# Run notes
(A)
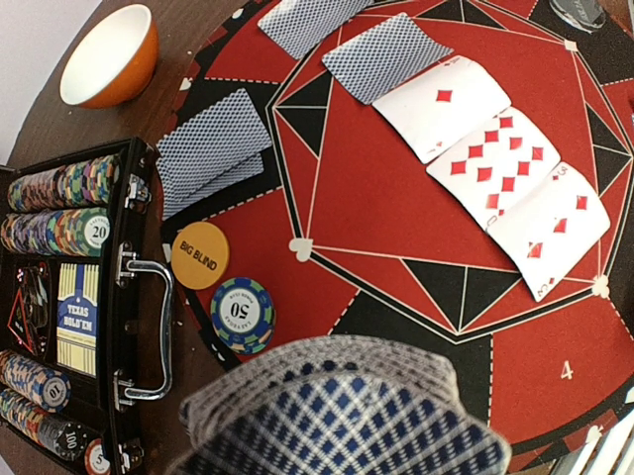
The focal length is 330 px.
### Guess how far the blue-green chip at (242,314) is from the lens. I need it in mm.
189

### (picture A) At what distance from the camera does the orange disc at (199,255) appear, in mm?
222

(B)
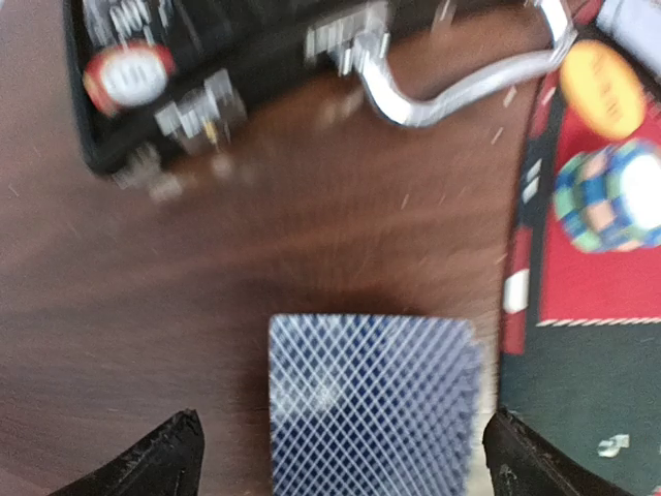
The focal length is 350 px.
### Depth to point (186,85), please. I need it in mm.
94

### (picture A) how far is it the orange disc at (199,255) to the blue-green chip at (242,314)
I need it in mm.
61

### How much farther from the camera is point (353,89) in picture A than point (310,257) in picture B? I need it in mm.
103

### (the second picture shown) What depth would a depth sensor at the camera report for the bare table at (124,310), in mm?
123

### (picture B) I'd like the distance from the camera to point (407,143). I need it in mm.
123

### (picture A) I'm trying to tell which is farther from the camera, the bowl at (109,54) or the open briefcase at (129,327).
bowl

